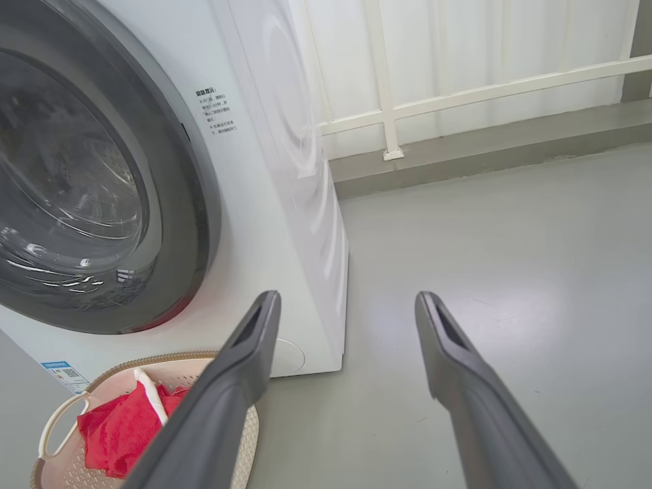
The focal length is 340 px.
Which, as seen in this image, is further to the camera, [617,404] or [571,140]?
[571,140]

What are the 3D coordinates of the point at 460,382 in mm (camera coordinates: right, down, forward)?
(29, 30, 72)

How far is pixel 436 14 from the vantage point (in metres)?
1.108

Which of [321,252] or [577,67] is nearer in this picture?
[321,252]

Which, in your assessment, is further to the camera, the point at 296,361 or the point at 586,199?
the point at 586,199

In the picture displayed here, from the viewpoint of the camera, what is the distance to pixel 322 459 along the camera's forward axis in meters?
0.506

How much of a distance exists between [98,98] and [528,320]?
0.723m

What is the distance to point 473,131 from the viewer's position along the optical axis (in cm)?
134.2

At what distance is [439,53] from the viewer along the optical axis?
3.823 ft

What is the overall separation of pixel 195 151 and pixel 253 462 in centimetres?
47.0

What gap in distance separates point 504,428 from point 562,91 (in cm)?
159.2

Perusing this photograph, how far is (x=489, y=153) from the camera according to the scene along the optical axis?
1.155 metres

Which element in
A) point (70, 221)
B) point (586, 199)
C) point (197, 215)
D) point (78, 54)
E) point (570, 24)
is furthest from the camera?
point (570, 24)

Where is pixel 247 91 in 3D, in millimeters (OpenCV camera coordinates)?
(-88, -170, 379)

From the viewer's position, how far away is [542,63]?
115.8 centimetres

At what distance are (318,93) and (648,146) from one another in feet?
3.602

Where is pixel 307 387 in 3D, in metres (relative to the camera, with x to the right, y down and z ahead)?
(-0.034, 0.260, 0.621)

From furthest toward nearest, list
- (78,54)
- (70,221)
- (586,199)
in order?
(586,199) → (70,221) → (78,54)

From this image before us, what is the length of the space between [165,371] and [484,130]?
1343 millimetres

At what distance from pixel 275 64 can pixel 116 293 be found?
1.332ft

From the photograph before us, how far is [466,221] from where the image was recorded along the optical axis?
0.949 metres

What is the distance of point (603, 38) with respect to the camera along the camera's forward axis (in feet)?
3.574

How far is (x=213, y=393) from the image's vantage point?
0.224 ft
